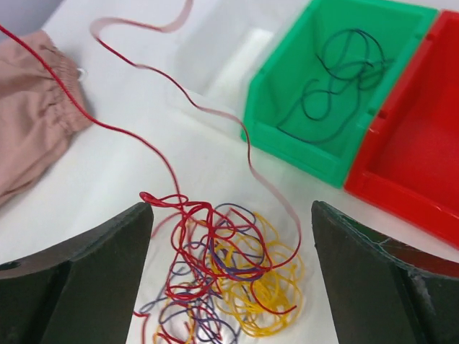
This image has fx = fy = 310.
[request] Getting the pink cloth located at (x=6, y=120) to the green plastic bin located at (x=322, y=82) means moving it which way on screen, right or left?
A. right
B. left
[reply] A
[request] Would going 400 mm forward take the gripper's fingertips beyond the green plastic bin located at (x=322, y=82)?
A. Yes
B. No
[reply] A
